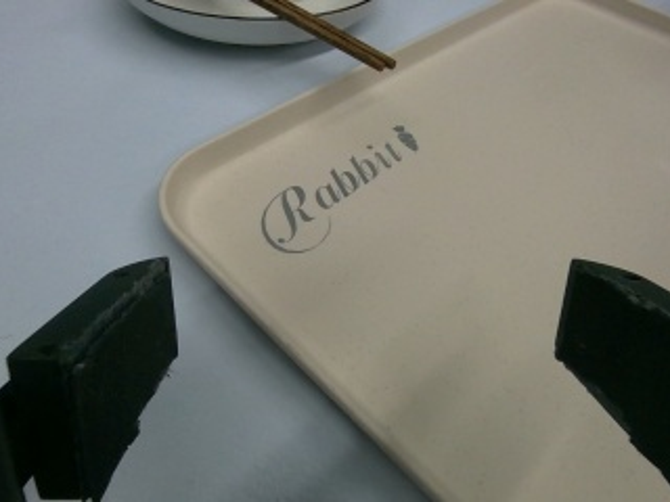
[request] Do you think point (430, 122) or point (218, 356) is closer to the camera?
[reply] point (218, 356)
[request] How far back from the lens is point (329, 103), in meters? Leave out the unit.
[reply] 0.246
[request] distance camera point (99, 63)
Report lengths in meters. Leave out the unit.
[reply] 0.257
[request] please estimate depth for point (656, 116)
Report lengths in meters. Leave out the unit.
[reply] 0.274
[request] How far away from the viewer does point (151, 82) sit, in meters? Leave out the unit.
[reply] 0.252
